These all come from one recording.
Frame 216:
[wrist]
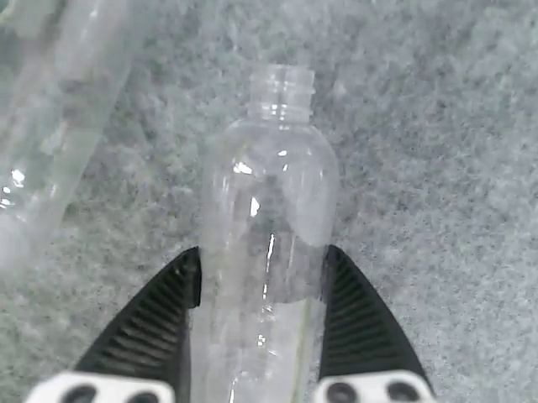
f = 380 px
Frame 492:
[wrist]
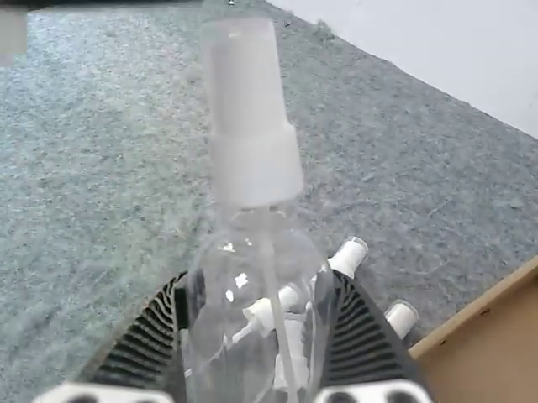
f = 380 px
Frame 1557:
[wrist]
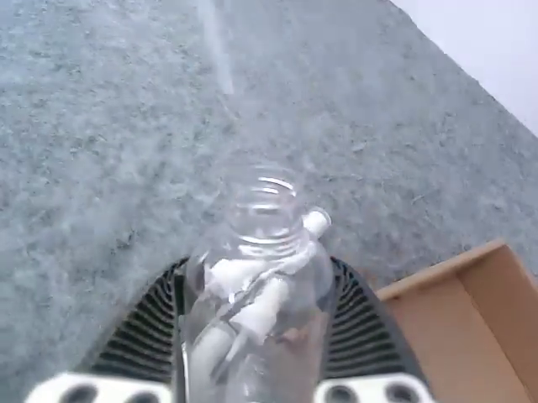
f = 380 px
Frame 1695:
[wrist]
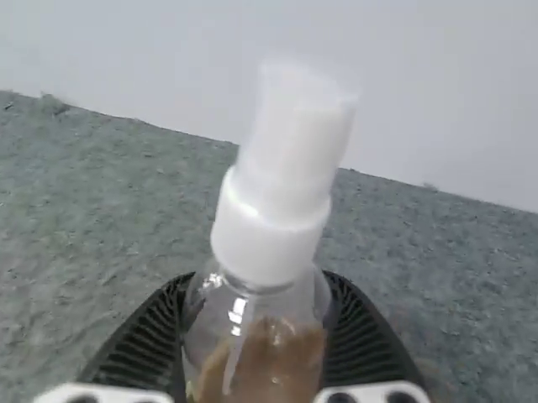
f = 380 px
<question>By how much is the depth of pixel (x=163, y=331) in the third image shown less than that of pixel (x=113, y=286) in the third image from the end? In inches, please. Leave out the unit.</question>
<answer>6.2</answer>
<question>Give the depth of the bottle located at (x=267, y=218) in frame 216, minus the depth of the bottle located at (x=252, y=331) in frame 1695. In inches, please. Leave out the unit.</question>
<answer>1.0</answer>
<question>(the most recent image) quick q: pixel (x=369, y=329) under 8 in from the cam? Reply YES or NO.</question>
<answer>YES</answer>
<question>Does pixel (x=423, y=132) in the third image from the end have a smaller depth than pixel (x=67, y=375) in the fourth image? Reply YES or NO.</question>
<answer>NO</answer>
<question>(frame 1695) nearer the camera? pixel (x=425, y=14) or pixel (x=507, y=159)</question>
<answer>pixel (x=425, y=14)</answer>
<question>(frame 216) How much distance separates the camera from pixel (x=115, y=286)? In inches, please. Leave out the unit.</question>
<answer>5.6</answer>
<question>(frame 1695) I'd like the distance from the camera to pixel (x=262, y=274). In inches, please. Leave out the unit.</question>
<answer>4.0</answer>
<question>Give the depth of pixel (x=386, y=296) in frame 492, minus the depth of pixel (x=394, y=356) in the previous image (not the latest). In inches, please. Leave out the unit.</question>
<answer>6.7</answer>
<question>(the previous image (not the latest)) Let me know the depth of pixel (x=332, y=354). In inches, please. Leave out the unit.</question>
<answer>3.5</answer>
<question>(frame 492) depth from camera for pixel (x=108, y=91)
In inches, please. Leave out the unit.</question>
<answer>14.2</answer>
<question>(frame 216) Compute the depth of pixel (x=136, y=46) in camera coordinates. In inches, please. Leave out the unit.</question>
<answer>4.7</answer>
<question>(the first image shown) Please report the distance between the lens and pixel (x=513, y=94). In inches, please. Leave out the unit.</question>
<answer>5.5</answer>
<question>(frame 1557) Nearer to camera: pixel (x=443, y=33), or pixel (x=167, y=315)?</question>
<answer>pixel (x=167, y=315)</answer>
